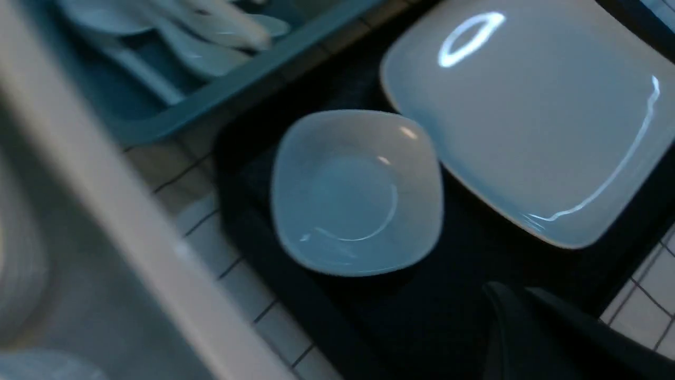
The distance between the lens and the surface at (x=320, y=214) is 14 inches.
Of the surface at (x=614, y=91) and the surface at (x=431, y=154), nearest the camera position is the surface at (x=431, y=154).
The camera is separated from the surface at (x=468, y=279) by 14 inches.
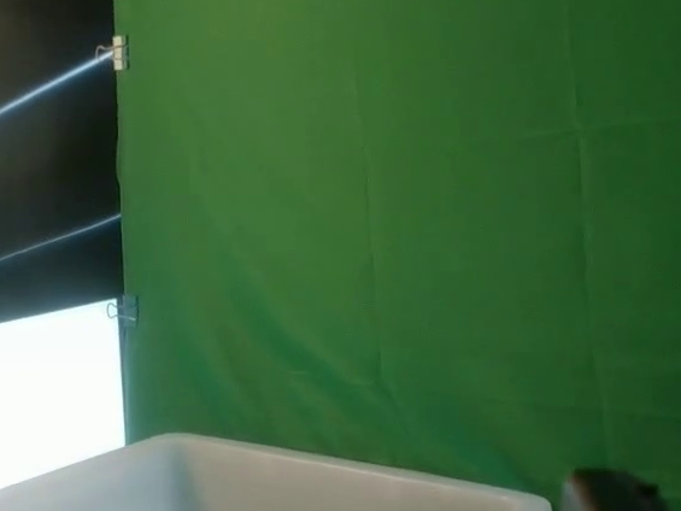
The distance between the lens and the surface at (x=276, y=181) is 38 inches.
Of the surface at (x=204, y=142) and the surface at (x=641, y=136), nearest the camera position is the surface at (x=641, y=136).
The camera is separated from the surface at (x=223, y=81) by 39 inches.
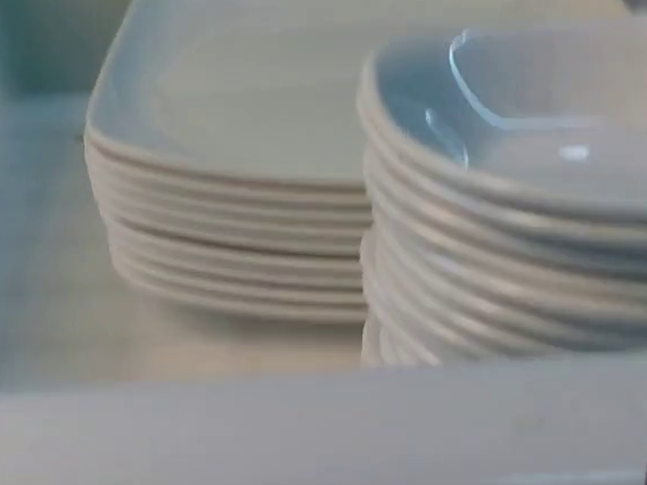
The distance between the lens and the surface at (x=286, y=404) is 6 inches.
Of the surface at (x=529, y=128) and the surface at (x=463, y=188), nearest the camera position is the surface at (x=463, y=188).
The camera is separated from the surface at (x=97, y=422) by 6 inches.
